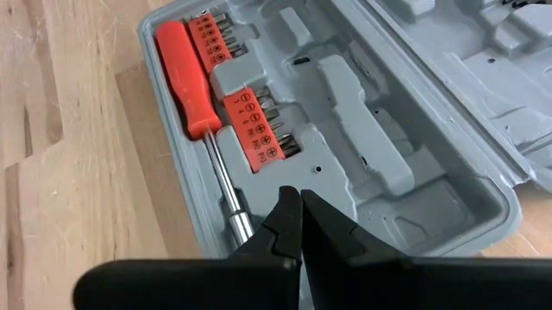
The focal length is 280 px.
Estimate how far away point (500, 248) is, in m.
0.120
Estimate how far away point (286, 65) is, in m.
0.177
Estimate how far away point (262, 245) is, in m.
0.063
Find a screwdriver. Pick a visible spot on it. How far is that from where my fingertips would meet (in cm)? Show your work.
Where the fingertips would meet: at (303, 203), depth ≈ 10.9 cm
Screwdriver: at (186, 77), depth ≈ 16.1 cm
Ahead = object depth - fingertip depth = 16.1 - 10.9 = 5.2 cm
Right of the fingertips ≈ -6.2 cm
Down from the fingertips ≈ -6.4 cm
Distance = √(ahead² + right² + down²) = √(5.2² + (-6.2)² + (-6.4)²) = 10.3 cm
